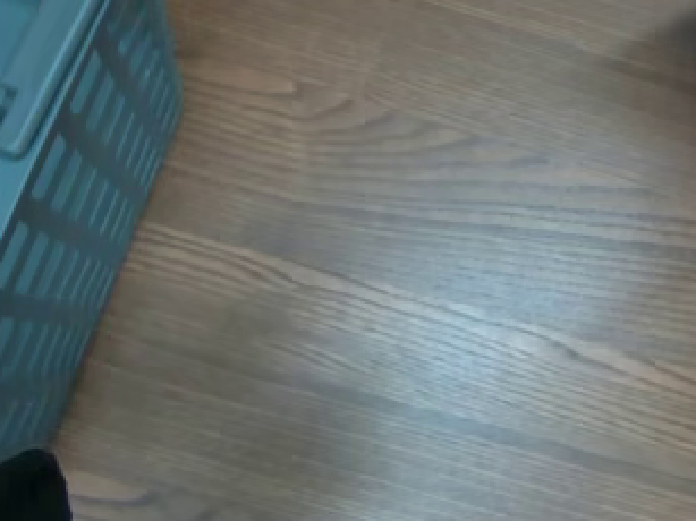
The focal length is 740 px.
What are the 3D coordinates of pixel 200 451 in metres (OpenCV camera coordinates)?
(-0.092, 0.122, 0.491)

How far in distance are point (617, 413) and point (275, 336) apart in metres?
0.240

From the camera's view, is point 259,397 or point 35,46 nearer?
point 35,46

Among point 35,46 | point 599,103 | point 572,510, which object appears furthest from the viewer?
point 599,103

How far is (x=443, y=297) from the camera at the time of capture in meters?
0.504

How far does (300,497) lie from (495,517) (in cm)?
12.8

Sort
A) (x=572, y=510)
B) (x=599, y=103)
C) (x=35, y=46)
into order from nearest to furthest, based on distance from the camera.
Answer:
(x=35, y=46)
(x=572, y=510)
(x=599, y=103)

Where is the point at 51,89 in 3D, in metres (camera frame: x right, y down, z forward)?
(-0.094, -0.055, 0.246)

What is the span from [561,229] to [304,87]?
8.20 inches

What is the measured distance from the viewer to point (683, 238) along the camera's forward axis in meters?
0.512

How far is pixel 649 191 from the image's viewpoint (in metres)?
0.517

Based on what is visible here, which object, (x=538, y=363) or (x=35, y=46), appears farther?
(x=538, y=363)

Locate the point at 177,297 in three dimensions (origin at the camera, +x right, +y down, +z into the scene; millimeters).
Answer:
(-110, 24, 503)

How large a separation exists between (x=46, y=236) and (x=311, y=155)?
230 mm

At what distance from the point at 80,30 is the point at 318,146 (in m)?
0.277

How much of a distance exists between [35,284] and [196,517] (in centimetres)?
22.4

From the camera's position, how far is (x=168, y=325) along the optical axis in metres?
0.501

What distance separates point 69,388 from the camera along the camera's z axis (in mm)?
462

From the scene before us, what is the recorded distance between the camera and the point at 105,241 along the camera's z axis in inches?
16.29

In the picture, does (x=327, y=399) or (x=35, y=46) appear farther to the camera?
(x=327, y=399)

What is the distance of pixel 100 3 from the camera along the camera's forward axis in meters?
0.255

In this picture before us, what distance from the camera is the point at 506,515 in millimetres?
485

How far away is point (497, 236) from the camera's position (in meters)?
0.511
